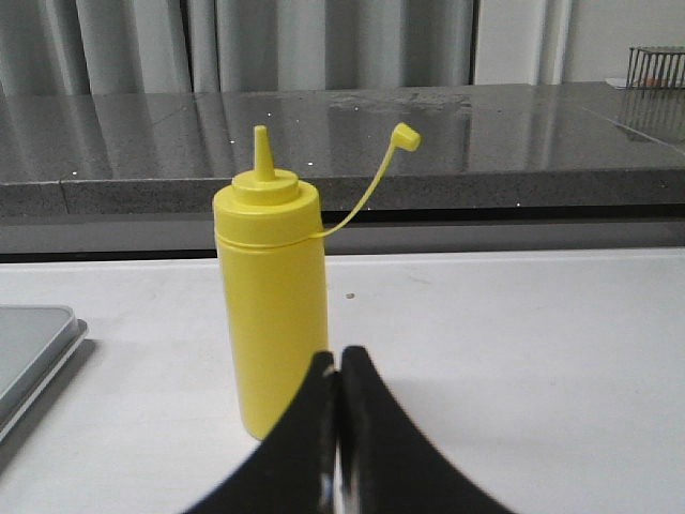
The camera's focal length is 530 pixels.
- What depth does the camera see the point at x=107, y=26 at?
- 1089 millimetres
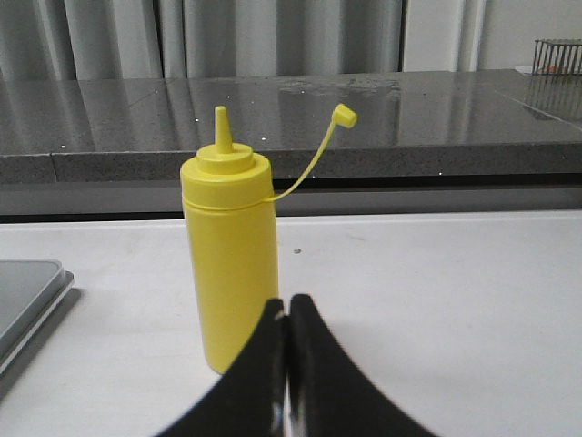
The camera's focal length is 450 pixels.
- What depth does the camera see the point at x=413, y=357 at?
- 359 millimetres
